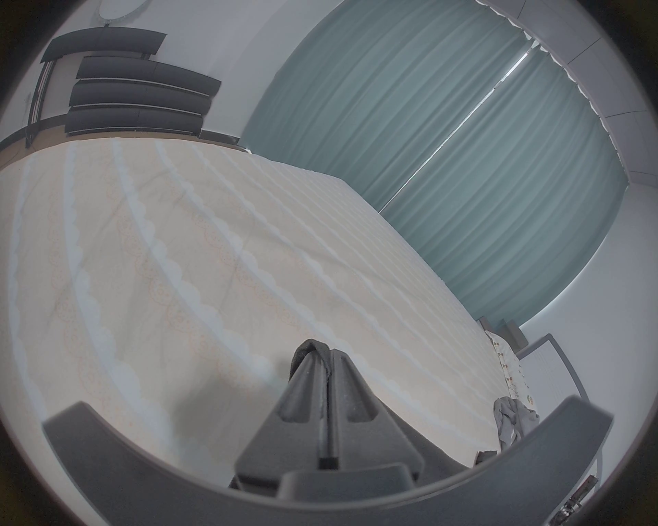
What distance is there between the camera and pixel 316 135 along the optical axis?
1314 millimetres

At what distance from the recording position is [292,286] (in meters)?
0.21

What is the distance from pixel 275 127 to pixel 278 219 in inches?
69.16

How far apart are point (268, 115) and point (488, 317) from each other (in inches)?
112.85

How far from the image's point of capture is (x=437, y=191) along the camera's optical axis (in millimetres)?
1113

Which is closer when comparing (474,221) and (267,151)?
(474,221)

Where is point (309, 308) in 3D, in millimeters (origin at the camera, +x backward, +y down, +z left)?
(-200, 51, 22)

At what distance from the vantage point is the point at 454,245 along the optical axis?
118.1cm

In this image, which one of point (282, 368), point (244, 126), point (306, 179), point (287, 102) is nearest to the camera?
point (282, 368)

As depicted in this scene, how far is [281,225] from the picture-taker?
28.2 cm

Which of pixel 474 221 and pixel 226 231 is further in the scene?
pixel 474 221

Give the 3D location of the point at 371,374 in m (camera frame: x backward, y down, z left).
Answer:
(-0.186, 0.130, -0.051)

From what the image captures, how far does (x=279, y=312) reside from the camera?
0.560 ft

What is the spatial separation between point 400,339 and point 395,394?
102mm

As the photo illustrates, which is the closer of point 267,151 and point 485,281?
point 485,281

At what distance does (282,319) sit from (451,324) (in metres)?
0.61

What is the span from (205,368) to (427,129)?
1.57m

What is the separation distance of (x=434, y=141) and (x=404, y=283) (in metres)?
1.19

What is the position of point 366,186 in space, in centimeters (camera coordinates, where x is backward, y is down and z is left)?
(-129.3, -58.4, -29.3)

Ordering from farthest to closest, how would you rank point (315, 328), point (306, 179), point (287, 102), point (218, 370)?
1. point (287, 102)
2. point (306, 179)
3. point (315, 328)
4. point (218, 370)

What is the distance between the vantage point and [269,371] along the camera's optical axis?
12.5 cm

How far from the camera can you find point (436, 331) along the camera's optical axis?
0.39m

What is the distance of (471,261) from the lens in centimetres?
116.6
